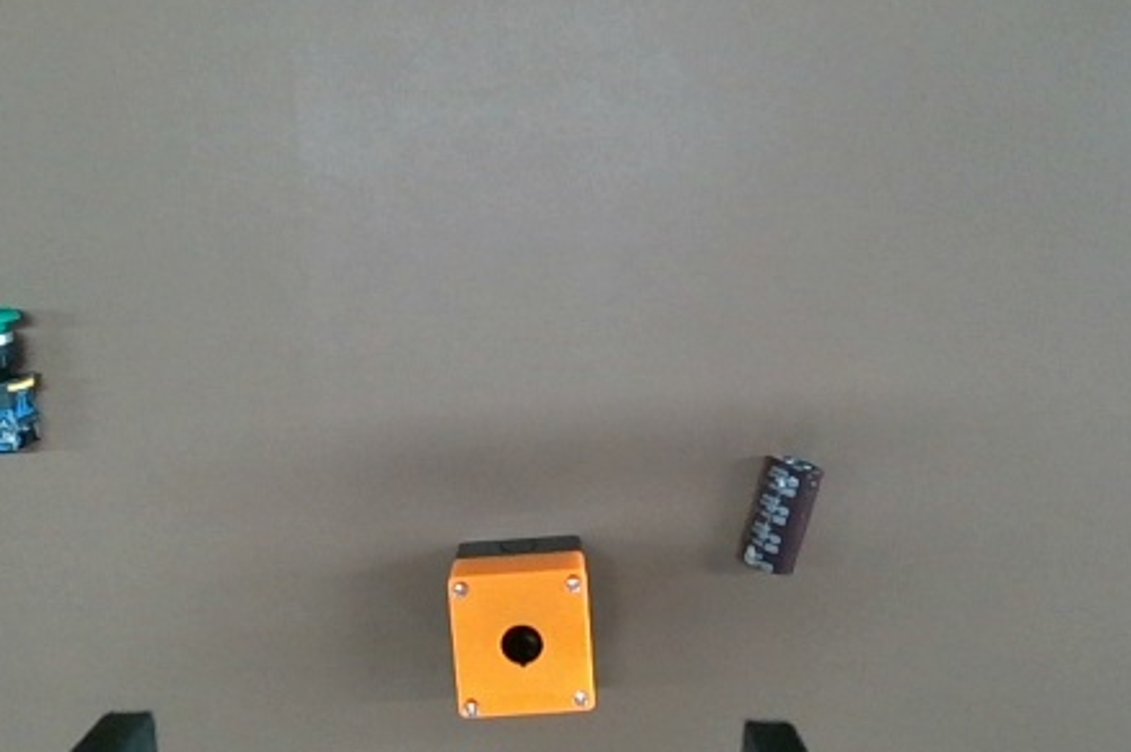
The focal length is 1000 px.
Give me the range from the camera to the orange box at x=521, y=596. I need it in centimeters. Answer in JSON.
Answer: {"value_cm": 51.9}
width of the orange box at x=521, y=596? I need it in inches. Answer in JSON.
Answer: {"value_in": 2.8}
